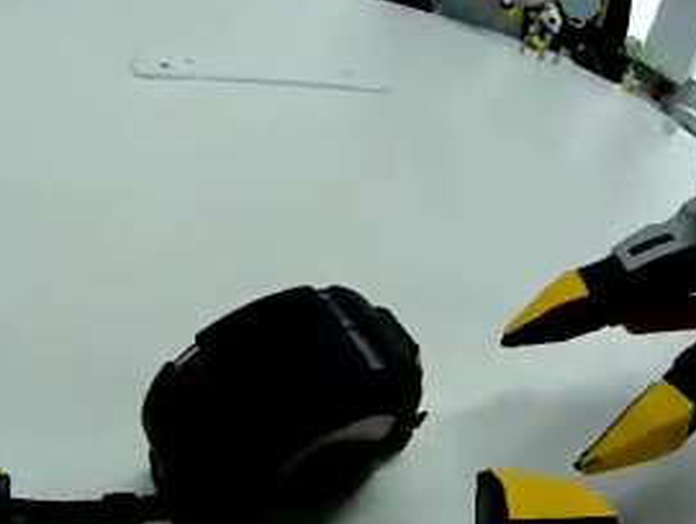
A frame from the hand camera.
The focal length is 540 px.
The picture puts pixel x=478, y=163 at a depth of 0.533 metres.
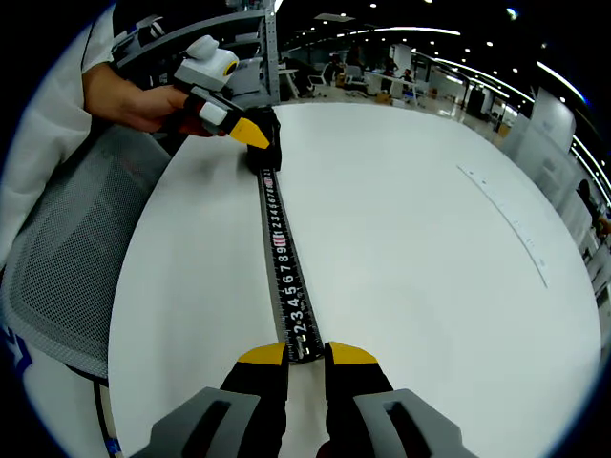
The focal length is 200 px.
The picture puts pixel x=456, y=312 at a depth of 0.134 metres.
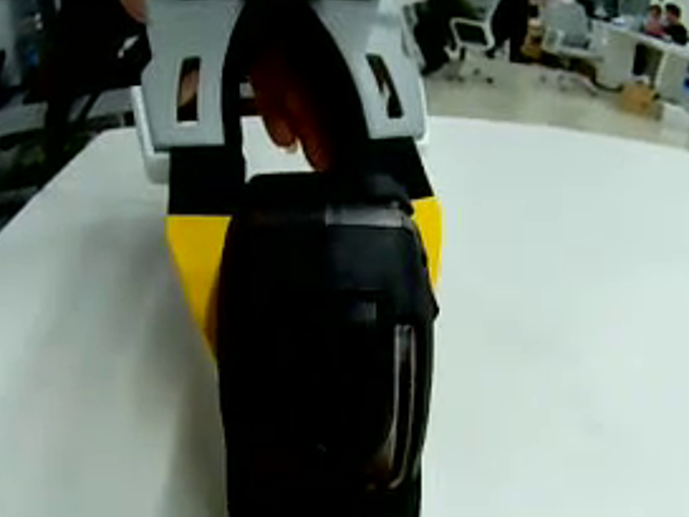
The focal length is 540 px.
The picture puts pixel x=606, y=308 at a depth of 0.251 metres.
